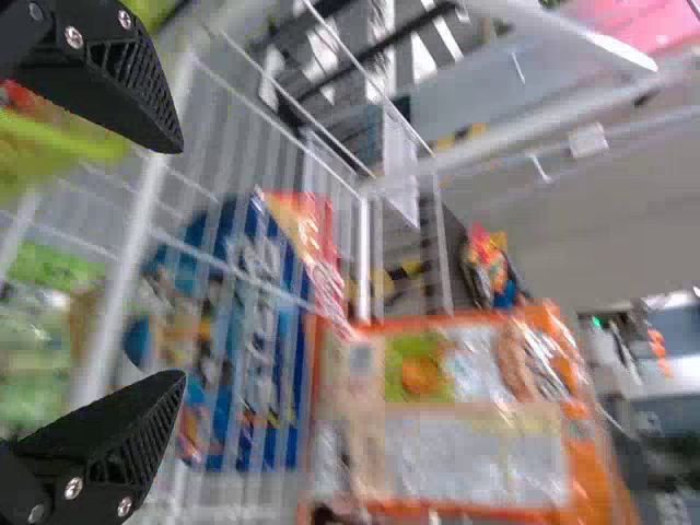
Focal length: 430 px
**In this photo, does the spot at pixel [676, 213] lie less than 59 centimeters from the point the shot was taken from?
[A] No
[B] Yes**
A

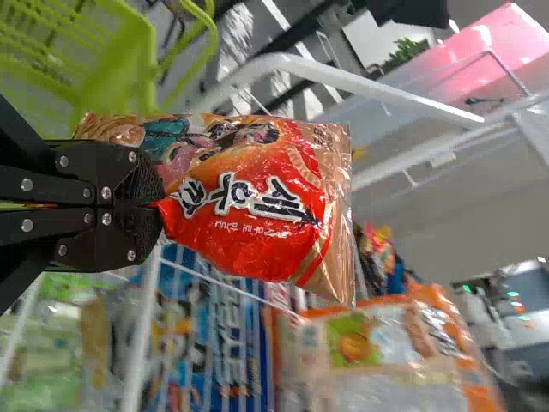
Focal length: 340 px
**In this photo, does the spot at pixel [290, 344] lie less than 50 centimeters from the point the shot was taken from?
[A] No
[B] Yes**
B

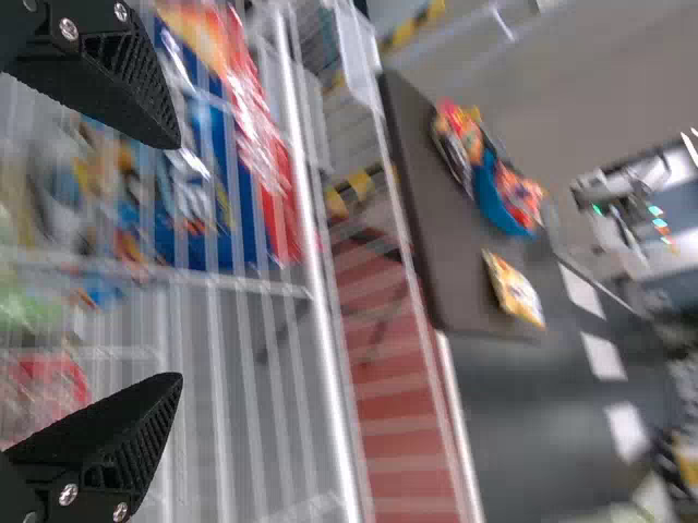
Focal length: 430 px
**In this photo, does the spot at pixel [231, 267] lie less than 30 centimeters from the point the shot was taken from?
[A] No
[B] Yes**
A

